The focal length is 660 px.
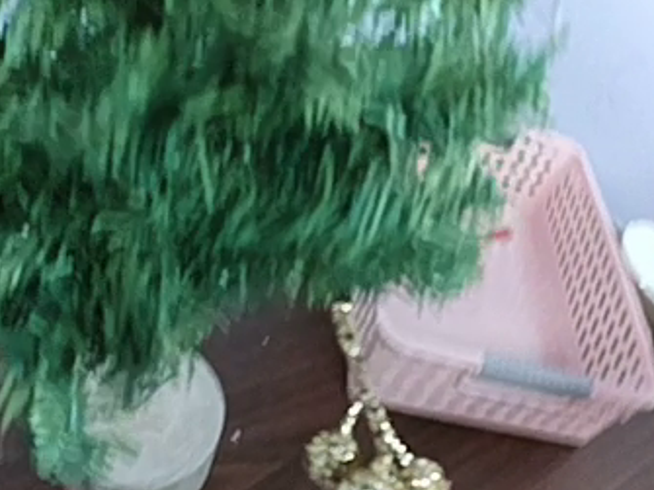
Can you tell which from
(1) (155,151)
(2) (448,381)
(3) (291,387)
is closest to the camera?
(1) (155,151)

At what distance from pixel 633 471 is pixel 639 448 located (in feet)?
0.087

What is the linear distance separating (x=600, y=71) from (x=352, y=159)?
0.666 meters

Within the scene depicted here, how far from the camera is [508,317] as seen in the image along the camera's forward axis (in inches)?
20.50

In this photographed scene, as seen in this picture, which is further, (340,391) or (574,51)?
(574,51)

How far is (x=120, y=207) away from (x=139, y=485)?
19.1 cm

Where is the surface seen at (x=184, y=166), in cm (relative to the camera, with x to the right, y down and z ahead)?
(-3.2, -1.8, 14.7)

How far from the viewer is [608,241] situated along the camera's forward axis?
505 mm

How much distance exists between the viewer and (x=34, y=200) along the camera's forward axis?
153 mm

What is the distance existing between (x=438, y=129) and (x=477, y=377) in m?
0.240

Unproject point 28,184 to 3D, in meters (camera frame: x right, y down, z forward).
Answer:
(-0.073, -0.017, 0.151)

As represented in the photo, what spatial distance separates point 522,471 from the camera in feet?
1.384

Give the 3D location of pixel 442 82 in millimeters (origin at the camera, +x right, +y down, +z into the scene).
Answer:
(27, -40, 156)

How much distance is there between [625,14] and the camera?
0.684 meters

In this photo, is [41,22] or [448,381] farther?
[448,381]

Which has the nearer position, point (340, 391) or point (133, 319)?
point (133, 319)

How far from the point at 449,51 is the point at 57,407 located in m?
0.119

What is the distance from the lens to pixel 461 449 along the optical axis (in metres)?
0.419

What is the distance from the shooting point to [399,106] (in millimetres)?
162

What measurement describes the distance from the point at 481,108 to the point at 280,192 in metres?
0.057

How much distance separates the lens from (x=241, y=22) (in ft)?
0.398

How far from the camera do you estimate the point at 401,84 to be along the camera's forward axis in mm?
156

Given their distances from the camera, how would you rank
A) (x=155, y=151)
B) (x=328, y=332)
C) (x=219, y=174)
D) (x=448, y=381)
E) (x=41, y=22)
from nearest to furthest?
(x=41, y=22) < (x=155, y=151) < (x=219, y=174) < (x=448, y=381) < (x=328, y=332)
